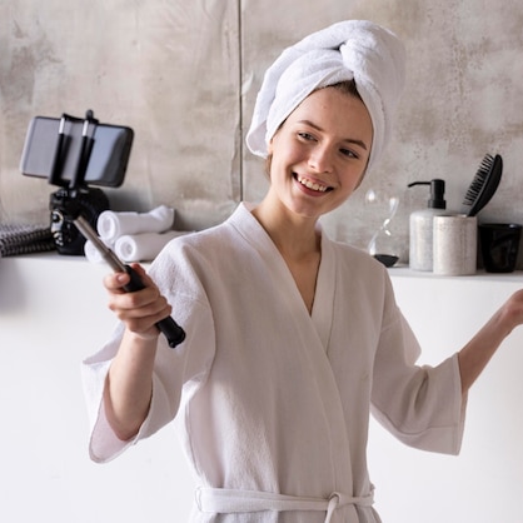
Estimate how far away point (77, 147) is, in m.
1.65
